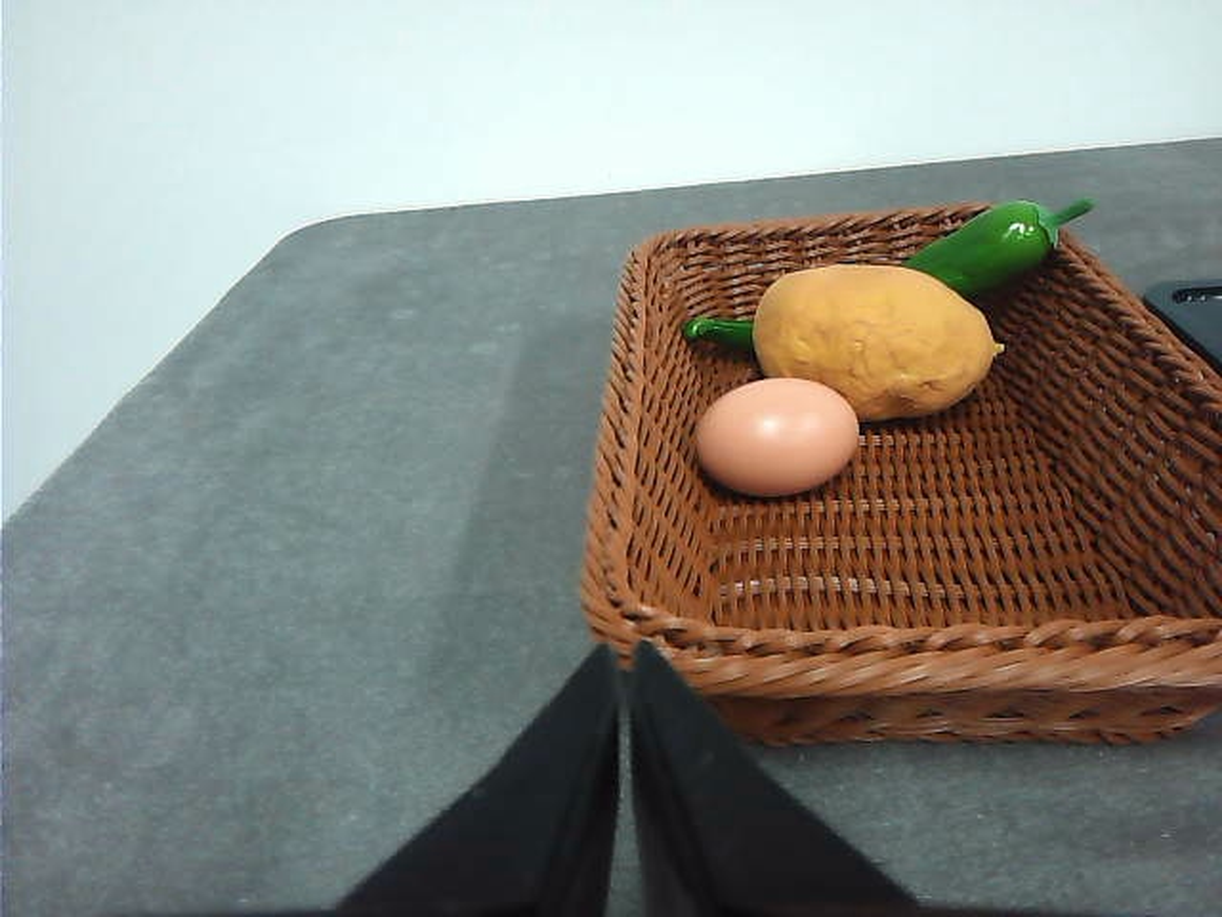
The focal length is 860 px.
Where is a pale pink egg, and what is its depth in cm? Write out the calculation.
Position in the image: (778, 436)
Endpoints: (697, 437), (858, 437)
Apparent span = 858 - 697 = 161 px
Actual span: about 5.8 cm
Depth = focal length * actual span / apparent span = 860 * 5.8 / 161 = 31.0 cm
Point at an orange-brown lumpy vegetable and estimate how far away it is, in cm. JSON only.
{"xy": [875, 339], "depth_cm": 32.6}
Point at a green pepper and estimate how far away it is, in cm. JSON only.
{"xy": [988, 245], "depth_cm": 36.8}
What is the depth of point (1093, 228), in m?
0.553
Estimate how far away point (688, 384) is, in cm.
37.2
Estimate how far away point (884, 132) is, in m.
0.685
